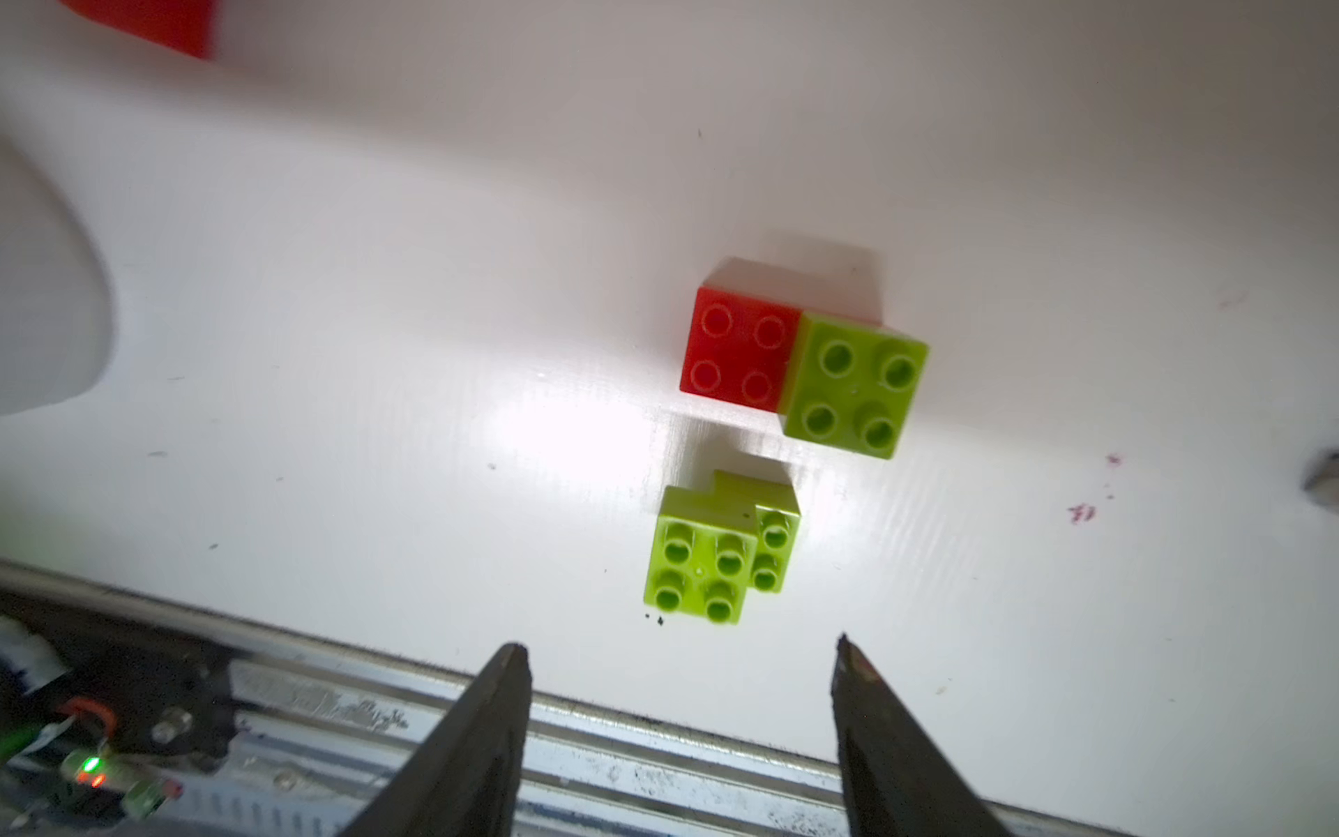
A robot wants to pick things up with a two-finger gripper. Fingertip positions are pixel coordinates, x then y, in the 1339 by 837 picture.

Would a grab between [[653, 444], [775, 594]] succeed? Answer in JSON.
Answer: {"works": true}

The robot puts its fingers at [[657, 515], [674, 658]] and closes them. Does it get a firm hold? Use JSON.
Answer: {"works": false, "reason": "finger_hits_object"}

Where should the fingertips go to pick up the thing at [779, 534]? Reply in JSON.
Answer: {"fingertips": [[667, 432], [763, 601]]}

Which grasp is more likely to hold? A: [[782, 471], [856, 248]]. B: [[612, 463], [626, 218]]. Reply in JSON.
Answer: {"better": "A", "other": "misses"}

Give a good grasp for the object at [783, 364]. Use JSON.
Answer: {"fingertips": [[760, 441], [804, 266]]}

